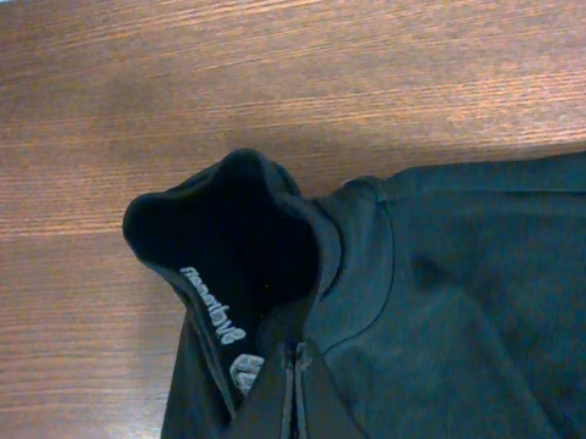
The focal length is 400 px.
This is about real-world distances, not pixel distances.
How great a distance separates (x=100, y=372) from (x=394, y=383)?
0.177 meters

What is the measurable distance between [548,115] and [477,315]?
0.388 ft

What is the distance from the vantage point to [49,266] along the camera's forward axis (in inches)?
9.70

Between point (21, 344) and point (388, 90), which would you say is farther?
point (21, 344)

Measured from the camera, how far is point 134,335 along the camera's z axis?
0.241m

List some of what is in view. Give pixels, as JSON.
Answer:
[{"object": "collar", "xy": [237, 232]}]

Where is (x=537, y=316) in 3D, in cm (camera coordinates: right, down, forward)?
(13.6, 5.4, 21.5)

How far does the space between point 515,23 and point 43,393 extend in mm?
356

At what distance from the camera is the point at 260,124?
0.763 ft

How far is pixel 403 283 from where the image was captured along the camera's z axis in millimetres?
222

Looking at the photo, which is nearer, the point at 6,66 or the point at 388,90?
the point at 388,90

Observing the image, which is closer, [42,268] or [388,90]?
[388,90]

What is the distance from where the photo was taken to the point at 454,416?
0.721 ft

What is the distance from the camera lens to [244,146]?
234mm

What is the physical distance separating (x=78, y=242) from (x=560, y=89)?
29.4 centimetres

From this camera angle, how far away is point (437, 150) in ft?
0.730

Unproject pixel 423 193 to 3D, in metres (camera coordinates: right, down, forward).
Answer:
(0.072, -0.015, 0.219)

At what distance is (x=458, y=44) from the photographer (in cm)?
22.0
